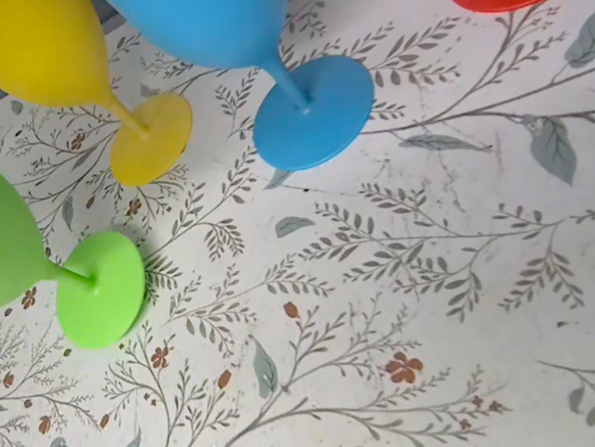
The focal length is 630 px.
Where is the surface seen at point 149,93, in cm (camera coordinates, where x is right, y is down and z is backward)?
(-11.8, -9.6, -48.4)

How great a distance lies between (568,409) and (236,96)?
0.259 m

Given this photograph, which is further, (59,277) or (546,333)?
(59,277)

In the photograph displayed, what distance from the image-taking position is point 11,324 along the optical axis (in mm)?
440

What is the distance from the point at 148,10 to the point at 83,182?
0.234 meters

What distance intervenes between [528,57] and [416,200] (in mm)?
83

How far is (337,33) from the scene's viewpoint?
0.422m

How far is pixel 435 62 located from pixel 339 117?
55 mm

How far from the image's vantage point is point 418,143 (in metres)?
0.361

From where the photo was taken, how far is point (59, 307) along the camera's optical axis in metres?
0.408

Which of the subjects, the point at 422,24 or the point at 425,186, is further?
the point at 422,24

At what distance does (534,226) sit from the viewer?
1.043 ft

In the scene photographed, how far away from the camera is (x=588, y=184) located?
31.8 cm

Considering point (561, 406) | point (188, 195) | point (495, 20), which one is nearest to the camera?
point (561, 406)

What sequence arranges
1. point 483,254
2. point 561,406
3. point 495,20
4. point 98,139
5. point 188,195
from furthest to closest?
point 98,139, point 188,195, point 495,20, point 483,254, point 561,406

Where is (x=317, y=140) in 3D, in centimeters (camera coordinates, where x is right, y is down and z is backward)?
(0.6, -4.6, -38.8)

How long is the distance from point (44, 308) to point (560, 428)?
319 mm

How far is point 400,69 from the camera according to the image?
1.274ft

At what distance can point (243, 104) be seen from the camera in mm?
432

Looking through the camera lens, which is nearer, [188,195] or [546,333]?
[546,333]

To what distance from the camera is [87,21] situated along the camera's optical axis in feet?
1.167

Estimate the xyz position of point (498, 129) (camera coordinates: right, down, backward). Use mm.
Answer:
(89, -42, -346)

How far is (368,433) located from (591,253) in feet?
0.373
